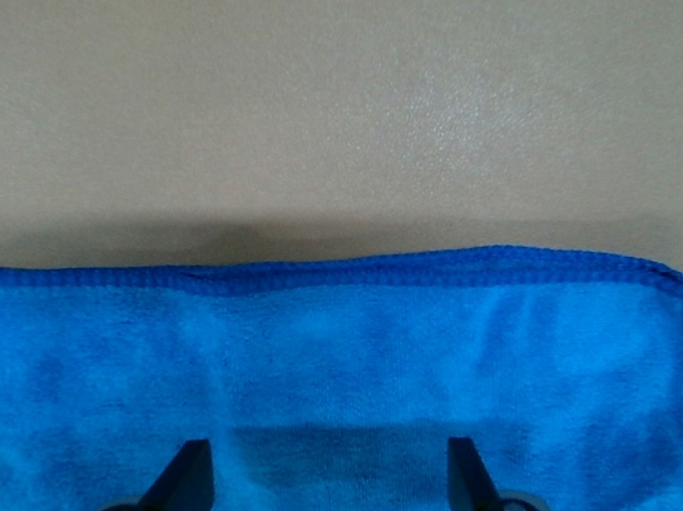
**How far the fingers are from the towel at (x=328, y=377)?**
0.030 meters

